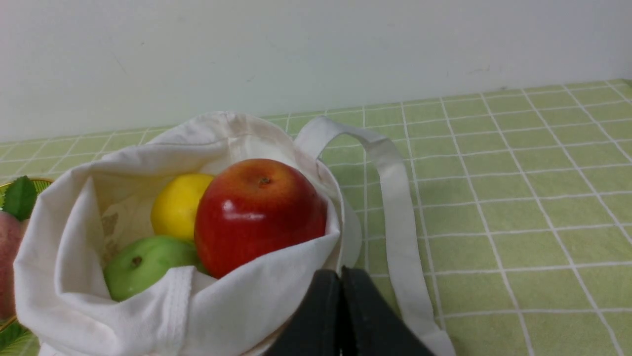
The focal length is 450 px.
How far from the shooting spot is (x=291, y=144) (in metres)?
0.327

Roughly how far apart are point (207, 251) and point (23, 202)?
183 millimetres

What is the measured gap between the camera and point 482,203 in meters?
0.387

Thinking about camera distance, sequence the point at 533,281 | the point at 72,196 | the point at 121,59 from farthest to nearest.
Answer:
the point at 121,59 → the point at 533,281 → the point at 72,196

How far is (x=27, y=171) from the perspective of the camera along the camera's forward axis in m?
0.577

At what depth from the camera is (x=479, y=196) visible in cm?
39.5

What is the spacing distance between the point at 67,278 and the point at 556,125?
469 mm

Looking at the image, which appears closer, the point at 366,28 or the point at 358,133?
the point at 358,133

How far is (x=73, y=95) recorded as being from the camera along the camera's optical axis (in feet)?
2.030

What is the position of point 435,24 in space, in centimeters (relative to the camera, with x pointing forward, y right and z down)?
(52.7, 12.9, -19.0)

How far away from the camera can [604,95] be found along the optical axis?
52.6cm

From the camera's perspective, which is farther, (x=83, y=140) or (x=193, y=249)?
(x=83, y=140)

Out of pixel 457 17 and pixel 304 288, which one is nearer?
pixel 304 288

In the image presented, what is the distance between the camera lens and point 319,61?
1.853 feet

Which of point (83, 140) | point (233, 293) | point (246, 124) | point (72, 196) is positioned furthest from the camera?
point (83, 140)

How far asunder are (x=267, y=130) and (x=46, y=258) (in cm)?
17.2

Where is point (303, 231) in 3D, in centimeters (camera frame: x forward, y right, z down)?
(24.6, -1.2, 2.5)

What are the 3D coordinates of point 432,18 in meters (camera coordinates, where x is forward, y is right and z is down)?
(0.523, 0.125, -0.195)

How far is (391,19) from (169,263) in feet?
1.296

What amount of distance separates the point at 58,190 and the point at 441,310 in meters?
0.251

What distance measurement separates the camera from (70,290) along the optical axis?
22.5cm

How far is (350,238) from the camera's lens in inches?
10.49
